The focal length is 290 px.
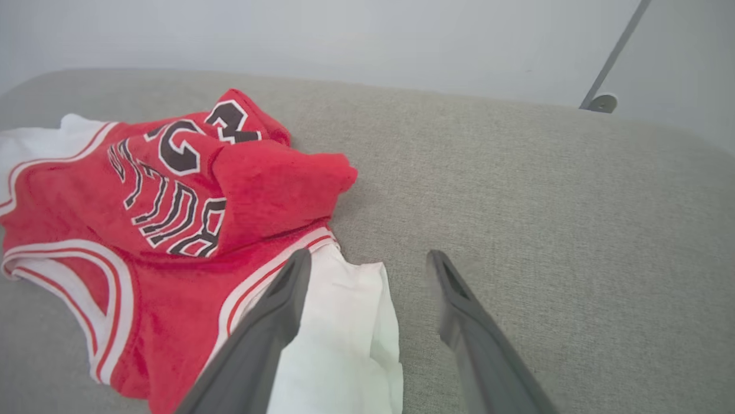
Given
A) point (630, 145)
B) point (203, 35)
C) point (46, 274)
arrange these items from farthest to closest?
1. point (203, 35)
2. point (630, 145)
3. point (46, 274)

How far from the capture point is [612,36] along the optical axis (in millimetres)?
386

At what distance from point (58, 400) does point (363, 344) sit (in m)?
0.224

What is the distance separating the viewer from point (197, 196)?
0.203 meters

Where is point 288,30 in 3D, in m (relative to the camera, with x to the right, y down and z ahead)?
(-0.137, -0.307, 0.500)

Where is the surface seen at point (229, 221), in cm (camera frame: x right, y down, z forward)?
(-9.0, 0.9, 18.8)

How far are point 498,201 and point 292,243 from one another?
0.174 m

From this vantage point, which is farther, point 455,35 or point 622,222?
point 455,35

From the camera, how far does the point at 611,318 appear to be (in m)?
0.196

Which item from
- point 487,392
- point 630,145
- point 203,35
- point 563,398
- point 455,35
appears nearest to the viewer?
point 487,392

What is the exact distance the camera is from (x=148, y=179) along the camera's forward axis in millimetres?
236

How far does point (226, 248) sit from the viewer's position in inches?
7.89

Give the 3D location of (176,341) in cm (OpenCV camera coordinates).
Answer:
(-13.1, 9.2, 19.4)

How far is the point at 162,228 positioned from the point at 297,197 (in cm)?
11.4

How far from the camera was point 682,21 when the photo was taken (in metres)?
0.379

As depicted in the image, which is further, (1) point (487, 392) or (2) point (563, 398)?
(2) point (563, 398)

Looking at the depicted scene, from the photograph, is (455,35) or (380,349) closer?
(380,349)

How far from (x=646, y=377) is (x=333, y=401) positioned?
7.69 inches

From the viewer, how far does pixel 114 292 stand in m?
0.215

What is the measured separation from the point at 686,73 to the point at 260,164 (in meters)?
0.654

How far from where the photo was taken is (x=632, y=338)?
0.189 meters

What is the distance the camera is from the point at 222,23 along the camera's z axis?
1.701 feet

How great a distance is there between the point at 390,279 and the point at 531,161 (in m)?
0.182
